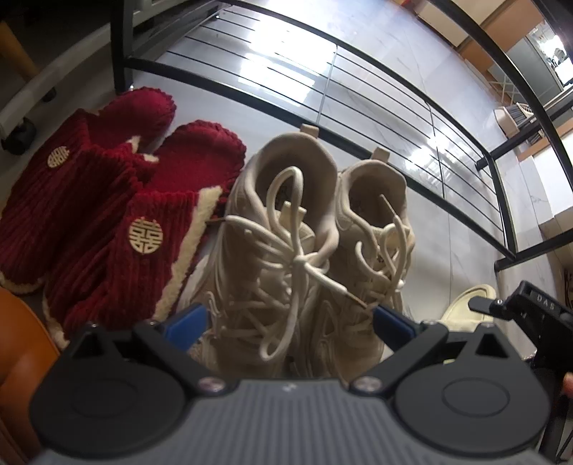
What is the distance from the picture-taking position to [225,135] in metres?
0.28

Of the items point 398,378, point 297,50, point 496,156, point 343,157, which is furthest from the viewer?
point 496,156

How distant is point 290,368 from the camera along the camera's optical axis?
8.69 inches

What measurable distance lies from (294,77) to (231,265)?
360 millimetres

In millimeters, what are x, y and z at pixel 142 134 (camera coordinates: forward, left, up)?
(236, 155, 116)

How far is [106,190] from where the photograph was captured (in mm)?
175

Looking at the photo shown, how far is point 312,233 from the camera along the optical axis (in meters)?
0.20

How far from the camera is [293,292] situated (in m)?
0.16

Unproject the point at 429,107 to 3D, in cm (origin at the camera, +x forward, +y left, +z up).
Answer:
(55.7, -36.7, 35.3)

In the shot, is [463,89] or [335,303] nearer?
[335,303]

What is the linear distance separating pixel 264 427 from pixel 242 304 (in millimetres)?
124

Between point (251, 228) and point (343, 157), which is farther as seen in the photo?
point (343, 157)

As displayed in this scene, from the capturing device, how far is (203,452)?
0.04 m

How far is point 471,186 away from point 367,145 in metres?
0.32

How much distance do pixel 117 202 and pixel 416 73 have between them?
2.955 feet

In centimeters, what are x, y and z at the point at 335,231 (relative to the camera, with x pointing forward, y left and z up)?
(19.0, -3.4, 0.8)

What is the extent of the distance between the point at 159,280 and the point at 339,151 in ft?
0.96

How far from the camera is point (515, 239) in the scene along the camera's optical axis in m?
0.42

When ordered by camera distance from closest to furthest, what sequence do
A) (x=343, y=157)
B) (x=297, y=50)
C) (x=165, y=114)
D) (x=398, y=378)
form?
(x=398, y=378), (x=165, y=114), (x=343, y=157), (x=297, y=50)

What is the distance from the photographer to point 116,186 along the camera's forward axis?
0.587 feet

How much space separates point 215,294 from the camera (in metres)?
0.18

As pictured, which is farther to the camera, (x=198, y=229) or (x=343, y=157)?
(x=343, y=157)

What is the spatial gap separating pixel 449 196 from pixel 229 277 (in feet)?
1.52
